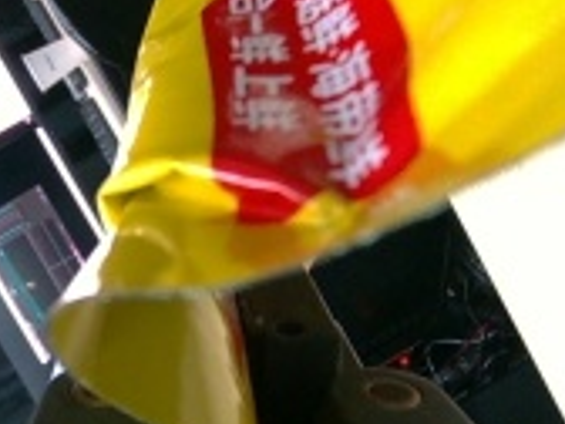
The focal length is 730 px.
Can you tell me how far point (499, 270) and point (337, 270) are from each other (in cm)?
136.6

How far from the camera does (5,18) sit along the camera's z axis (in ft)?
5.679

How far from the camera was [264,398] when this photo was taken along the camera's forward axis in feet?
0.273

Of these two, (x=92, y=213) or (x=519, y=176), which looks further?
(x=92, y=213)

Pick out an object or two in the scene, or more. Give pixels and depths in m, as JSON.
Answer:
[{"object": "pouch", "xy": [196, 368], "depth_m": 0.073}]

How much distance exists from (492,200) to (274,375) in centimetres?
48.7

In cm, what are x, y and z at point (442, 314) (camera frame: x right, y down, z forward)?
(42.7, 28.5, 209.0)

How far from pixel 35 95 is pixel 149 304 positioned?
178.9 cm

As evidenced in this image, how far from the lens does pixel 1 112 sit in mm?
1721

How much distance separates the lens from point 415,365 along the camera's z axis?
213.2 centimetres

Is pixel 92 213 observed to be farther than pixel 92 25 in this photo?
Yes

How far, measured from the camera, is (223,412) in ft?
0.238

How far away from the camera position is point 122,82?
1.342 m

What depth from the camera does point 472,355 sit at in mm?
2038

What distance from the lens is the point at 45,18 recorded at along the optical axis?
5.046 ft

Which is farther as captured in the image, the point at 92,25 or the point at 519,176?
the point at 92,25

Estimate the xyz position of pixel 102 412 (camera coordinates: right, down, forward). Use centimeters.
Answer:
(-1.9, 2.1, 7.3)
